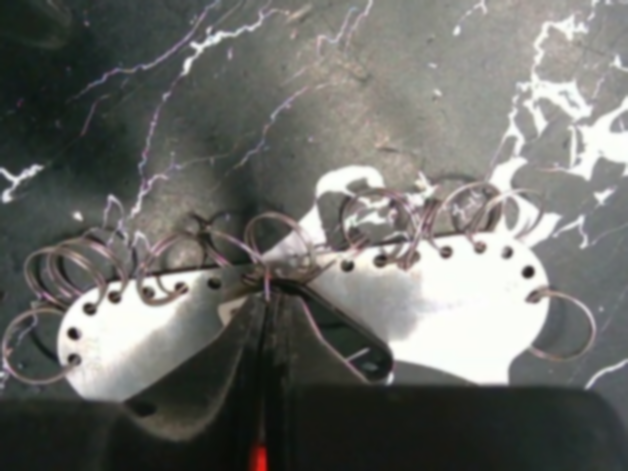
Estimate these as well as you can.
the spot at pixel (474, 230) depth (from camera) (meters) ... 0.169
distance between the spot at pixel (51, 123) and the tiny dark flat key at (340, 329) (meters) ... 0.104
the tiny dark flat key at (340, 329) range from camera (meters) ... 0.171
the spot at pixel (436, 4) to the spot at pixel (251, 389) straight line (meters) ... 0.117
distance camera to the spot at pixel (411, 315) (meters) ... 0.172
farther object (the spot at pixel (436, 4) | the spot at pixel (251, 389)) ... spot at pixel (436, 4)
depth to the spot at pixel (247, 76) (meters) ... 0.157
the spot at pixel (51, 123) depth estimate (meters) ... 0.156
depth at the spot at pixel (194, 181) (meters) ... 0.162
